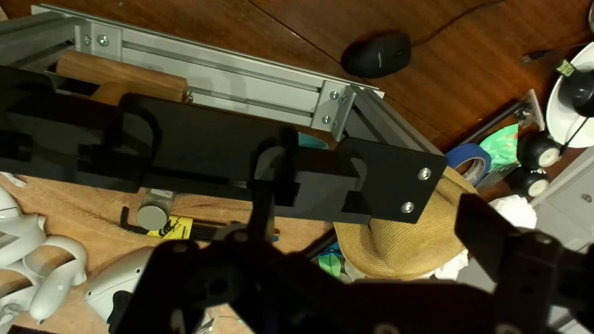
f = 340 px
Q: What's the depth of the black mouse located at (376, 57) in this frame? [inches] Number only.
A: 20.0
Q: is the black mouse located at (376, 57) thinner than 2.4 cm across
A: no
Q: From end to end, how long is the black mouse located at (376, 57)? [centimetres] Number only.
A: 10.7
